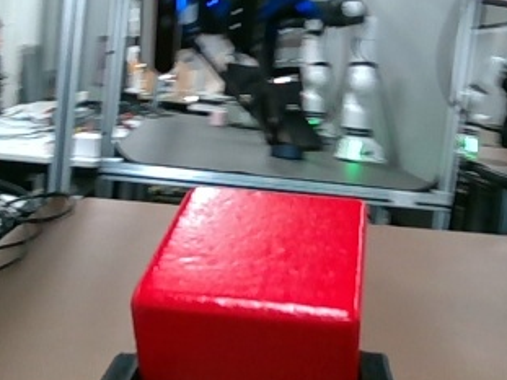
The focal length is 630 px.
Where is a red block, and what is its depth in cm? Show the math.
Pixel: (245, 302)
Endpoints: (134, 317), (357, 335)
Size in the image = √((357 - 134)² + (335 - 317)²) = 224 px
Real size ≈ 4.8 cm
Depth = focal length × real size / size in the image = 630 × 4.8 / 224 = 13.5 cm
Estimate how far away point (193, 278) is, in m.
0.141
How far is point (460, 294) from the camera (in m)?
1.096
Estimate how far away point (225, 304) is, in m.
0.136
